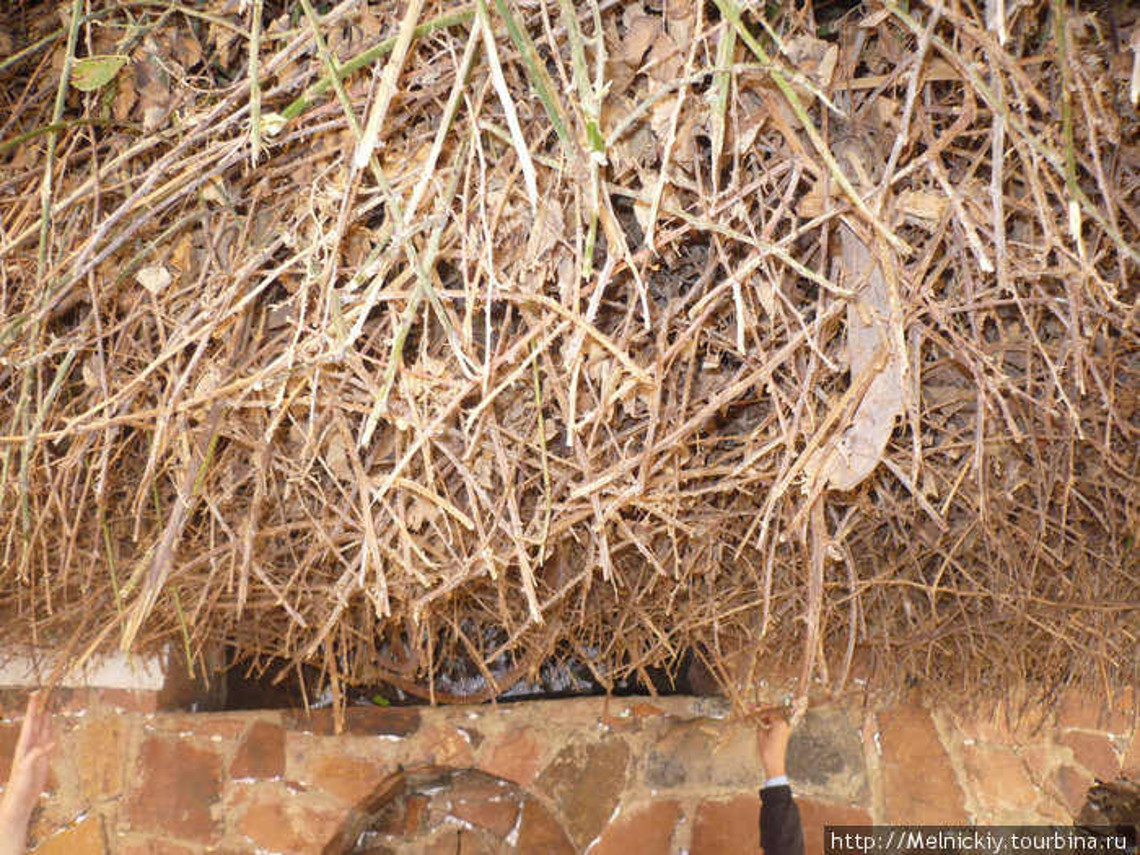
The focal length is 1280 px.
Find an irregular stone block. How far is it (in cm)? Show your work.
Location: (917, 771)
Edges: (896, 705), (935, 824)
Span in the image = √((935 − 896)² + (824 − 705)²) = 125 px
Physical span ≈ 28.0 cm
Distance from the camera = focal length × physical span / span in the image = 1280 × 28.0 / 125 = 286.7 cm
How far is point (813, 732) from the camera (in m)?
2.895
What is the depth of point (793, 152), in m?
1.486
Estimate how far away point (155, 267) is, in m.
1.636
